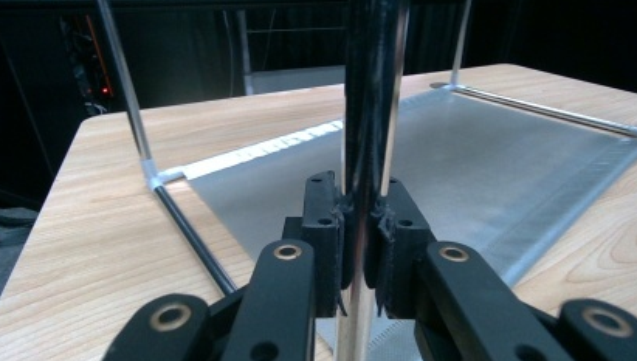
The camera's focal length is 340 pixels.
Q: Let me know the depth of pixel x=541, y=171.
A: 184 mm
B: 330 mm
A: B
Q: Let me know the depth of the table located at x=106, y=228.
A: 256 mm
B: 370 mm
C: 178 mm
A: A
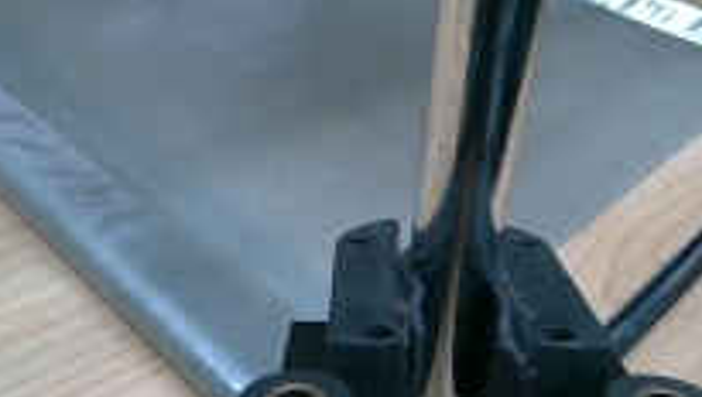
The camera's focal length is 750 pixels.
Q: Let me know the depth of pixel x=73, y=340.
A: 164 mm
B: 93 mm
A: A
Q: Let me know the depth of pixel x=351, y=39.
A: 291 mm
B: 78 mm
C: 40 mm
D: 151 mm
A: A
